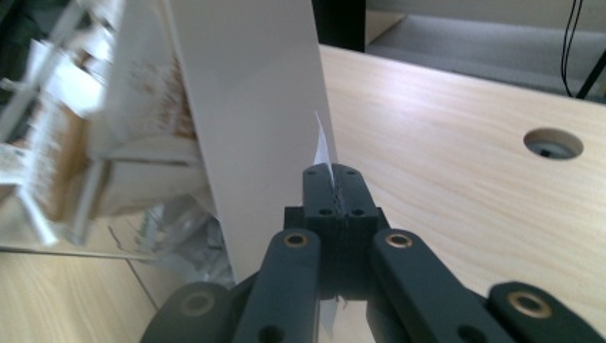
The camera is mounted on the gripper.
Measured from the camera, the spot at column 408, row 202 is 12.2 in away.
The box at column 250, row 107 has a depth from the camera of 6.0 in.
Comparing the spot at column 515, row 247 and the spot at column 379, row 223, the more distant object is the spot at column 515, row 247.
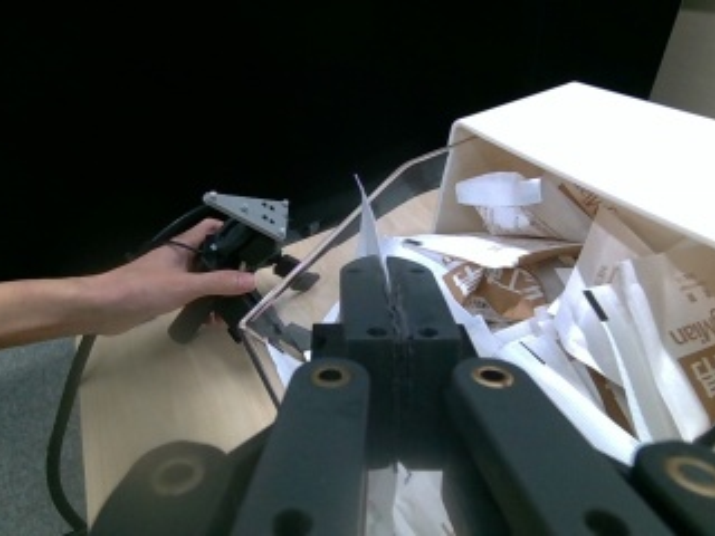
Measured from the camera, the spot at column 555, row 213 is 7.0 in away.
The spot at column 54, row 494 has a depth from the camera of 18.4 in.
Comparing the spot at column 539, row 284 and the spot at column 202, row 327, the more distant object is the spot at column 202, row 327.
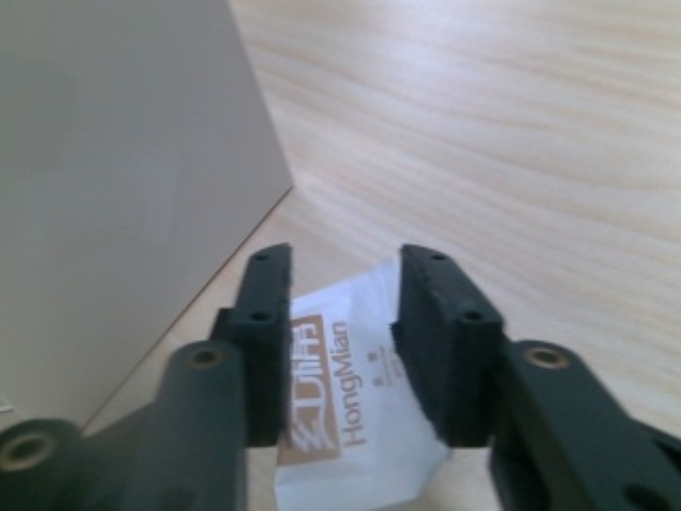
Measured from the camera, the spot at column 222, row 171 is 5.9 in away.
The spot at column 26, row 397 has a depth from the camera of 4.8 in.
Comparing the spot at column 513, row 418 and the spot at column 169, row 243, the more distant object is the spot at column 169, row 243.
